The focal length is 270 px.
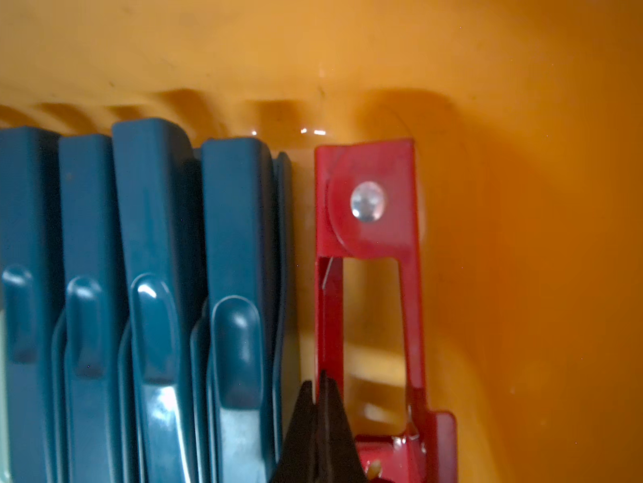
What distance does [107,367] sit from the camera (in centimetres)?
9.9

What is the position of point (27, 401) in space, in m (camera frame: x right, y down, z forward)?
(-0.115, 0.058, 0.107)

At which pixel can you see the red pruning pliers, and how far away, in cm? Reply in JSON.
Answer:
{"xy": [367, 201], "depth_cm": 8.5}

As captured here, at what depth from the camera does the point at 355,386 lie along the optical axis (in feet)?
0.39

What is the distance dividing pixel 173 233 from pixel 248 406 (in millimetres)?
59

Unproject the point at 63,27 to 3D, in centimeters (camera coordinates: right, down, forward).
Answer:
(-7.0, -5.4, 7.4)

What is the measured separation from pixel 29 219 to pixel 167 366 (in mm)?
74

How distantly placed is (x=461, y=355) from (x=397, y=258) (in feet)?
0.18

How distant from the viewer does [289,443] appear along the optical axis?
0.223ft

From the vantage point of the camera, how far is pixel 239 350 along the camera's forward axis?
0.299ft

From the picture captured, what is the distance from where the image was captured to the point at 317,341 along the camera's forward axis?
0.09 meters

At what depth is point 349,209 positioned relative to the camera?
86mm

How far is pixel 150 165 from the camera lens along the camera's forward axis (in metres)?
0.09

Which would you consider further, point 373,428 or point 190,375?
point 373,428

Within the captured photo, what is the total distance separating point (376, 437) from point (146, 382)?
8.5 centimetres

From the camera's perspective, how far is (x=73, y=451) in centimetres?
10.3

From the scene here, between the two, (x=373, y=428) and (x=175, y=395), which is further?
(x=373, y=428)

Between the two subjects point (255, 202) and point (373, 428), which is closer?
point (255, 202)
